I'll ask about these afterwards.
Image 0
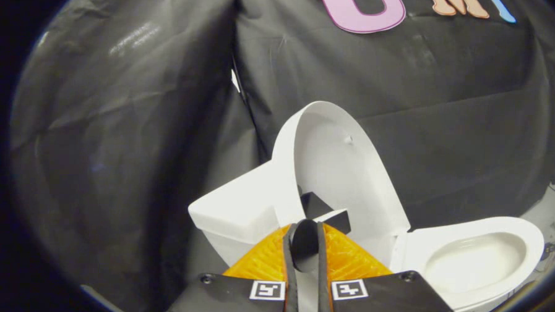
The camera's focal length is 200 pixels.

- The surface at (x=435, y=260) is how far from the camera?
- 264 millimetres.
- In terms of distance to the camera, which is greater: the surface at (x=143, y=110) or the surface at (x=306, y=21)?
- The surface at (x=306, y=21).
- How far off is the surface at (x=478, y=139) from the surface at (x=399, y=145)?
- 321 millimetres.
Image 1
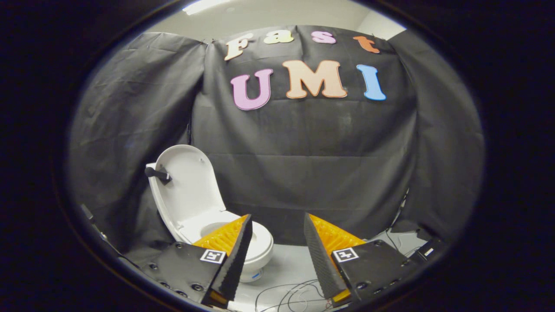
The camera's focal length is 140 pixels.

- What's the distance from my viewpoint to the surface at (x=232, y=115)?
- 814 millimetres.
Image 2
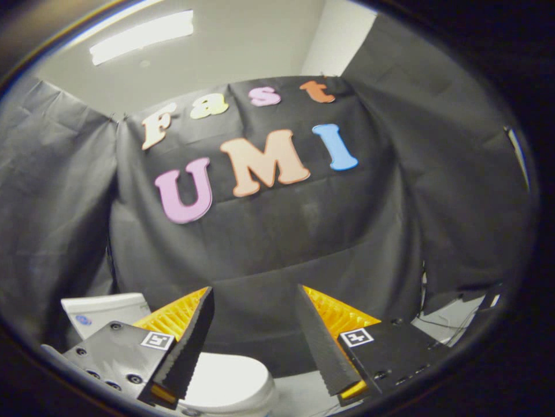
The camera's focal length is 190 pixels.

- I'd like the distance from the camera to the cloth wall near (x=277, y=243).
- 723 millimetres.
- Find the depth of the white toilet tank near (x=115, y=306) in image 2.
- 331 millimetres.
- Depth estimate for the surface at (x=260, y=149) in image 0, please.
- 615 millimetres.
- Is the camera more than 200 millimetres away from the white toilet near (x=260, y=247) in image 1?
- Yes.
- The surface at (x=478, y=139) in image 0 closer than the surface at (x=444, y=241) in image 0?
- No.
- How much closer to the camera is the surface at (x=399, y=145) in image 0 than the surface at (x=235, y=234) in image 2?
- 185 millimetres.
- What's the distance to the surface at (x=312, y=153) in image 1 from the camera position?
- 752 millimetres.
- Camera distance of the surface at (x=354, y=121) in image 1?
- 665 millimetres.
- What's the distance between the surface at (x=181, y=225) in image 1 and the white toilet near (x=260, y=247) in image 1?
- 360 millimetres.
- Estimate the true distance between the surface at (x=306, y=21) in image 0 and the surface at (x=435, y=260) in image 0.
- 842 millimetres.
